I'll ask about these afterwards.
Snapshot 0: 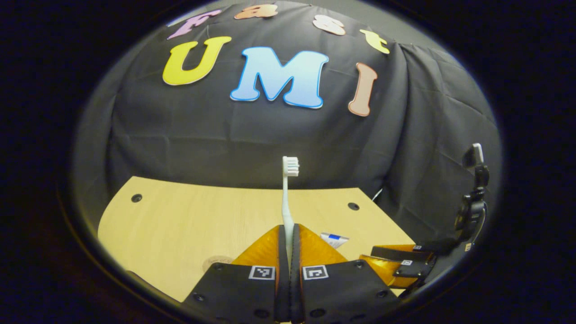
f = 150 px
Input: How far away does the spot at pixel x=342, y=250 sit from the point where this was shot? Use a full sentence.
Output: The camera is separated from the spot at pixel x=342, y=250 by 34.5 cm.
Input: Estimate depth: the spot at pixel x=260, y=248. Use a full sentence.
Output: The camera sees the spot at pixel x=260, y=248 at a depth of 8.7 cm.
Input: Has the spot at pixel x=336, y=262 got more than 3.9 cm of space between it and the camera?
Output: yep
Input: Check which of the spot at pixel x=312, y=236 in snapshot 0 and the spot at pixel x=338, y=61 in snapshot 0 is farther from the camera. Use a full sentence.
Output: Measured from the camera, the farther of the spot at pixel x=312, y=236 in snapshot 0 and the spot at pixel x=338, y=61 in snapshot 0 is the spot at pixel x=338, y=61 in snapshot 0.
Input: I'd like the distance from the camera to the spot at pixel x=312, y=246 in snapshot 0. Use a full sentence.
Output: The distance between the lens and the spot at pixel x=312, y=246 in snapshot 0 is 9.1 cm.
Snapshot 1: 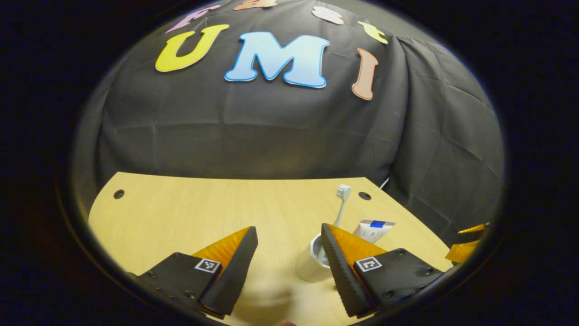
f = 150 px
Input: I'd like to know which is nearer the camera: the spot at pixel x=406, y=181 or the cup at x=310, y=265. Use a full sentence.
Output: Of the two, the spot at pixel x=406, y=181 and the cup at x=310, y=265, the one nearest the camera is the cup at x=310, y=265.
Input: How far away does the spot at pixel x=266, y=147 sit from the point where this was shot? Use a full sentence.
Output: The distance between the camera and the spot at pixel x=266, y=147 comes out to 58.8 cm.
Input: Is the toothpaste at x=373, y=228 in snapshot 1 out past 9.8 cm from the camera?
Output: yep
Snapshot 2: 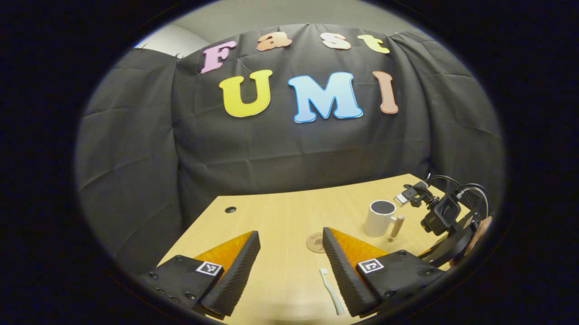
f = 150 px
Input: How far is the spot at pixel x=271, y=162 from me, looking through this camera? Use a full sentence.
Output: In camera coordinates, the spot at pixel x=271, y=162 has a depth of 89.6 cm.
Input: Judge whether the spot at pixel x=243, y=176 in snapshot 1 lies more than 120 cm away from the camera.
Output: nope
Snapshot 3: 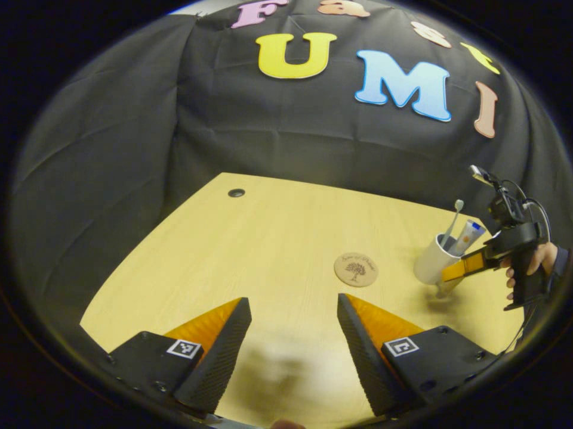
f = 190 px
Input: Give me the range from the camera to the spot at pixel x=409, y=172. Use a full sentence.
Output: Seen from the camera, the spot at pixel x=409, y=172 lies at a depth of 67.4 cm.
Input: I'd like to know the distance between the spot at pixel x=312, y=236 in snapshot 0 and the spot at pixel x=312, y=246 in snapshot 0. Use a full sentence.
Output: The segment joining the spot at pixel x=312, y=236 in snapshot 0 and the spot at pixel x=312, y=246 in snapshot 0 has a length of 1.6 cm.
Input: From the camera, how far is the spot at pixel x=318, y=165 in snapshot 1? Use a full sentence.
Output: In camera coordinates, the spot at pixel x=318, y=165 in snapshot 1 has a depth of 69.3 cm.
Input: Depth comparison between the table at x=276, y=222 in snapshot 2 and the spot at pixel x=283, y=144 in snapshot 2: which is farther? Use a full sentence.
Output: From the camera's viewpoint, the farther of the table at x=276, y=222 in snapshot 2 and the spot at pixel x=283, y=144 in snapshot 2 is the spot at pixel x=283, y=144 in snapshot 2.
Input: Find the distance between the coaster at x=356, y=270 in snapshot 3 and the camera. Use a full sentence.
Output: In camera coordinates, the coaster at x=356, y=270 in snapshot 3 has a depth of 37.3 cm.
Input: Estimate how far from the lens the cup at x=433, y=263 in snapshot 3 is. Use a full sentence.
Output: The distance between the lens and the cup at x=433, y=263 in snapshot 3 is 31.2 cm.
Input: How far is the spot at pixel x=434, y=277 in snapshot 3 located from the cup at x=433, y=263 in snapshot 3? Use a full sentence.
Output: From the spot at pixel x=434, y=277 in snapshot 3 to the cup at x=433, y=263 in snapshot 3 it is 4.5 cm.
